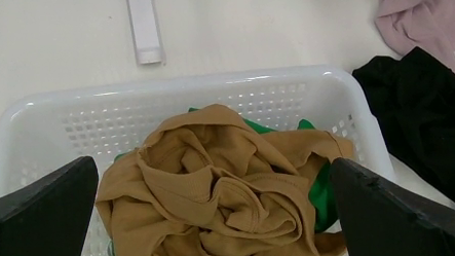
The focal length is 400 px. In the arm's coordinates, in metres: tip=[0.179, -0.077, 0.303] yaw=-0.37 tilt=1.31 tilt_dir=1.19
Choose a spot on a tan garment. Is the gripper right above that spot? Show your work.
Tan garment: at (205, 210)
Where the gripper would land: (209, 245)
Gap right in the image ≈ -0.003 m
Gap up in the image ≈ 0.022 m
Image right, in the arm's axes = (cos(yaw), sin(yaw)) = (cos(-0.37), sin(-0.37)) = (0.932, -0.362)
Image up, in the arm's axes = (-sin(yaw), cos(yaw)) = (0.362, 0.932)
Move = gap right × image right + gap up × image up = -0.003 × (0.932, -0.362) + 0.022 × (0.362, 0.932) = (0.005, 0.022) m
Target = tip + move = (0.179, -0.077) + (0.005, 0.022) = (0.184, -0.055) m
Distance to move = √(0.005² + 0.022²) = 0.023 m
Lined up (within 0.02 m)? 0.023 ≥ 0.02, so no
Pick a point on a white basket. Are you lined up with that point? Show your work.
White basket: at (48, 130)
Where the gripper would land: (209, 245)
Gap right in the image ≈ -0.159 m
Gap up in the image ≈ 0.111 m
Image right, in the arm's axes = (cos(yaw), sin(yaw)) = (cos(-0.37), sin(-0.37)) = (0.932, -0.362)
Image up, in the arm's axes = (-sin(yaw), cos(yaw)) = (0.362, 0.932)
Move = gap right × image right + gap up × image up = -0.159 × (0.932, -0.362) + 0.111 × (0.362, 0.932) = (-0.108, 0.161) m
Target = tip + move = (0.179, -0.077) + (-0.108, 0.161) = (0.071, 0.084) m
Distance to move = √((-0.108)² + 0.161²) = 0.194 m
Lined up (within 0.02 m)? 0.194 ≥ 0.02, so no
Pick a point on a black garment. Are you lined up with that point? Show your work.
Black garment: at (437, 128)
Where the gripper would land: (209, 245)
Gap right in the image ≈ 0.250 m
Gap up in the image ≈ 0.137 m
Image right, in the arm's axes = (cos(yaw), sin(yaw)) = (cos(-0.37), sin(-0.37)) = (0.932, -0.362)
Image up, in the arm's axes = (-sin(yaw), cos(yaw)) = (0.362, 0.932)
Move = gap right × image right + gap up × image up = 0.250 × (0.932, -0.362) + 0.137 × (0.362, 0.932) = (0.283, 0.037) m
Target = tip + move = (0.179, -0.077) + (0.283, 0.037) = (0.462, -0.040) m
Distance to move = √(0.283² + 0.037²) = 0.285 m
Lined up (within 0.02 m)? 0.285 ≥ 0.02, so no
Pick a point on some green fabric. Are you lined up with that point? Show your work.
Green fabric: at (321, 197)
Where the gripper would land: (209, 245)
Gap right in the image ≈ 0.104 m
Gap up in the image ≈ 0.049 m
Image right, in the arm's axes = (cos(yaw), sin(yaw)) = (cos(-0.37), sin(-0.37)) = (0.932, -0.362)
Image up, in the arm's axes = (-sin(yaw), cos(yaw)) = (0.362, 0.932)
Move = gap right × image right + gap up × image up = 0.104 × (0.932, -0.362) + 0.049 × (0.362, 0.932) = (0.115, 0.008) m
Target = tip + move = (0.179, -0.077) + (0.115, 0.008) = (0.294, -0.069) m
Distance to move = √(0.115² + 0.008²) = 0.115 m
Lined up (within 0.02 m)? 0.115 ≥ 0.02, so no
